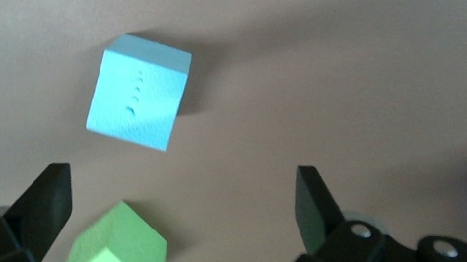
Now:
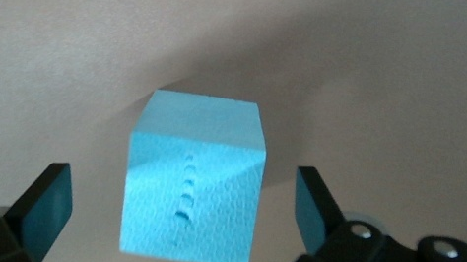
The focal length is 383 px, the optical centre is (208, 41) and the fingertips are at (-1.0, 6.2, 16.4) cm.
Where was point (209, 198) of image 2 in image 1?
[148, 100]
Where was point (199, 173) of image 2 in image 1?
[144, 83]
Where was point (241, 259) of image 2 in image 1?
[163, 143]
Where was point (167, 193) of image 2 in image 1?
[122, 93]
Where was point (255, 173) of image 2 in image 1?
[179, 88]
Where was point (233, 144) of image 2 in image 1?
[168, 68]
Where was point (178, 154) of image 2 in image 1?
[133, 69]
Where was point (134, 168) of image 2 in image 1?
[103, 74]
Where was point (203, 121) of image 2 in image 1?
[153, 54]
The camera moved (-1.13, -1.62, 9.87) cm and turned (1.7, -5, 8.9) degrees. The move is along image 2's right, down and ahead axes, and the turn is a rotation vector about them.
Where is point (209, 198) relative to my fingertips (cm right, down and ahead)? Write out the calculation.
In image 1: (148, 100)
Lens distortion: small
With the camera's turn undone = (148, 100) rotated by (-1.7, 5, -8.9) degrees = (192, 117)
Shift in y = 117 − 198 = -81 px
Pixels from centre = 117 − 41 = 76 px
Depth = (focal length × move down − pixels from centre × move ahead) ÷ shift = (383 × (-1.62) − 76 × 9.87) ÷ (-81) = (-620.46 − 750.12) ÷ (-81) = -1370.58 ÷ (-81) = 16.9 cm
Right of the camera = (x − centre x) × depth ÷ focal length = (209 − 208) × 16.9 ÷ 383 = 0.0 cm
Down from the camera = (y − centre y) × depth ÷ focal length = (198 − 41) × 16.9 ÷ 383 = 6.9 cm
From the fingertips = (right, down, depth) − fingertips = (0.0, 6.9, 16.9) − (-1.0, 6.2, 16.4) = (1.0, 0.7, 0.5) cm
Would closing now pinch that exact spot? yes
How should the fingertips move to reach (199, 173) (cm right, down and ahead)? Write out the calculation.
In image 1: (144, 83)
Lens distortion: small
With the camera's turn undone = (144, 83) rotated by (-1.7, 5, -8.9) degrees = (186, 101)
Shift in y = 101 − 173 = -72 px
Pixels from centre = 101 − 41 = 60 px
Depth = (focal length × move down − pixels from centre × move ahead) ÷ shift = (383 × (-1.62) − 60 × 9.87) ÷ (-72) = (-620.46 − 592.2) ÷ (-72) = -1212.66 ÷ (-72) = 16.8 cm
Right of the camera = (x − centre x) × depth ÷ focal length = (199 − 208) × 16.8 ÷ 383 = -0.4 cm
Down from the camera = (y − centre y) × depth ÷ focal length = (173 − 41) × 16.8 ÷ 383 = 5.8 cm
From the fingertips = (right, down, depth) − fingertips = (-0.4, 5.8, 16.8) − (-1.0, 6.2, 16.4) = (0.6, -0.4, 0.4) cm
Would closing now pinch that exact spot? yes
